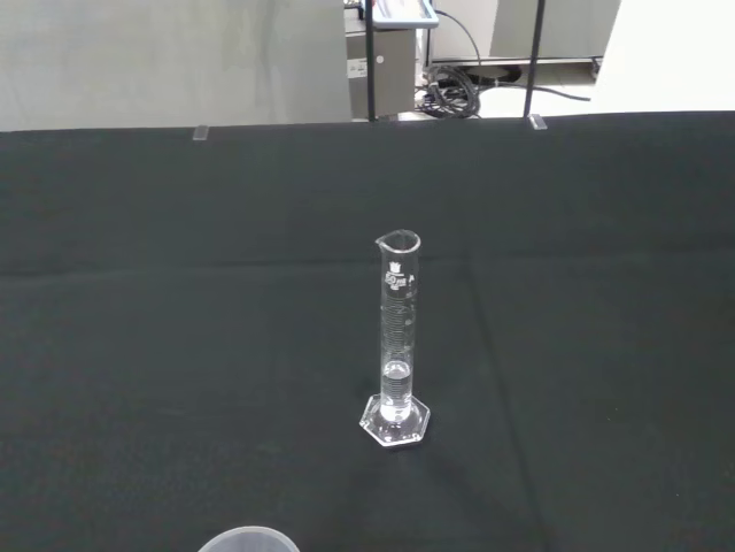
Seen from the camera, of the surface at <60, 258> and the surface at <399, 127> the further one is the surface at <399, 127>.
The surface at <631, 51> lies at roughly 1.70 m from the camera.
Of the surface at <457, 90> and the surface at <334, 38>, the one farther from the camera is the surface at <457, 90>.
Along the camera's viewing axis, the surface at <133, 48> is 1.44 m out.
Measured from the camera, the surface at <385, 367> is 0.58 m away.
